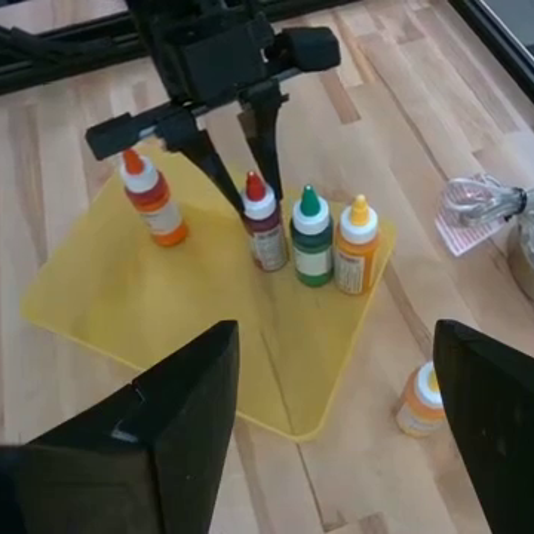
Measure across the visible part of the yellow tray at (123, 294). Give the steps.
True size ~ 25.7 cm
Edge pixels: (76, 225), (355, 337)
Size in pixels = sqrt((355 - 76)**2 + (337 - 225)**2) = 301 px
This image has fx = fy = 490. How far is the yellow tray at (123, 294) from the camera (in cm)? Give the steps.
Depth = focal length * true size / size in pixels = 490 * 25.7 / 301 = 41.8 cm
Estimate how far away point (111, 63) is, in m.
0.602
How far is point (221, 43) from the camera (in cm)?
27.7
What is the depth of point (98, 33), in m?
0.609
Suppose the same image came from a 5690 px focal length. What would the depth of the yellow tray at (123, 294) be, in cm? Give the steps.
Depth = focal length * true size / size in pixels = 5690 * 25.7 / 301 = 485.8 cm
